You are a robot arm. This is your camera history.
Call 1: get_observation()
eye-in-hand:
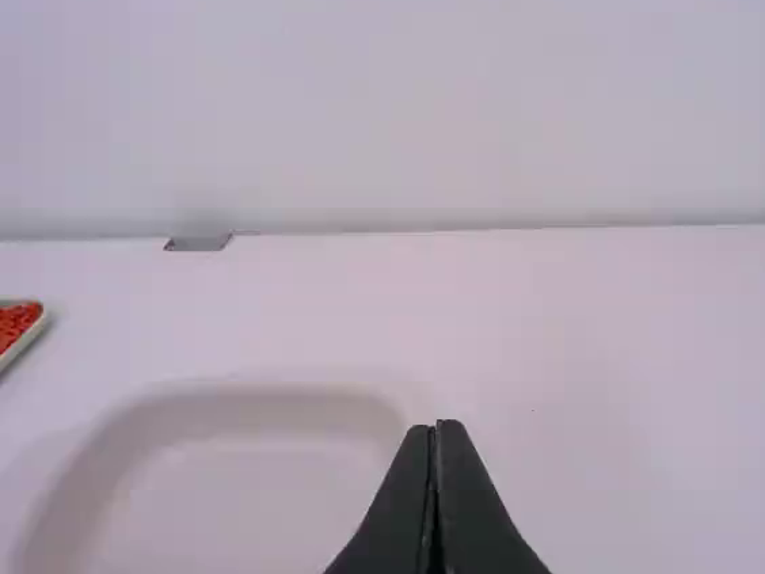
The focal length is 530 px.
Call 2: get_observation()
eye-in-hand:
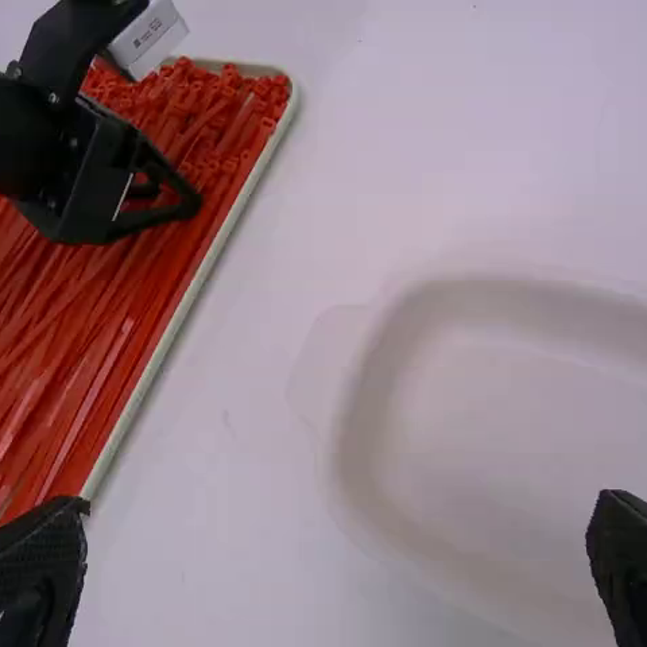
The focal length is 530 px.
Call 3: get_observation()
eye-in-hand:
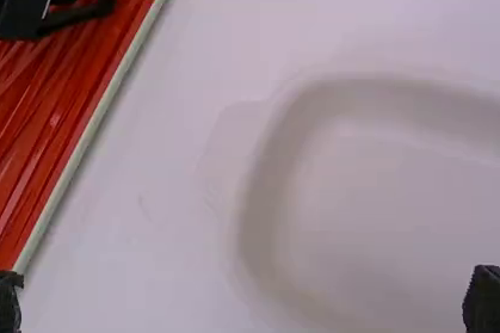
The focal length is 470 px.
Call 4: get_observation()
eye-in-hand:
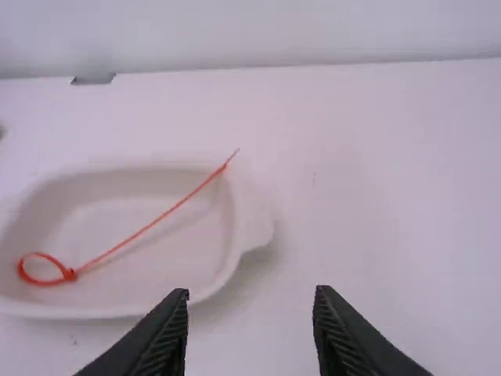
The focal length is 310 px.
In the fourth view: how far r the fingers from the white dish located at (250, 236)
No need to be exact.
15 cm.
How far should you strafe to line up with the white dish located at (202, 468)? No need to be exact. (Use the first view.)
Left by 14 cm.
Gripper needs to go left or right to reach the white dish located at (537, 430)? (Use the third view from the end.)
Right.
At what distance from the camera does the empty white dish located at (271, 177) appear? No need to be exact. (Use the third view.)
26 cm.
